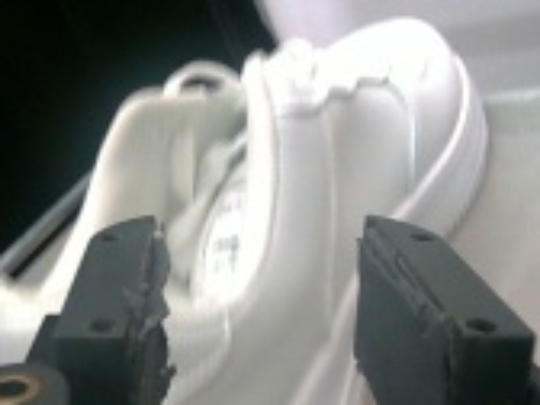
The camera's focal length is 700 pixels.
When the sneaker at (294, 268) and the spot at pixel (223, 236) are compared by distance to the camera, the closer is the sneaker at (294, 268).
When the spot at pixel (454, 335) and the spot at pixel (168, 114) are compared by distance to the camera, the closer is the spot at pixel (454, 335).
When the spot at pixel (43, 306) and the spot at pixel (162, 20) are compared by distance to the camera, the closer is the spot at pixel (43, 306).
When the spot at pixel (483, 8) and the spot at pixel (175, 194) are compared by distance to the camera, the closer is the spot at pixel (175, 194).
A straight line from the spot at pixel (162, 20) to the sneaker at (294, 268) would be 51.6 inches long.
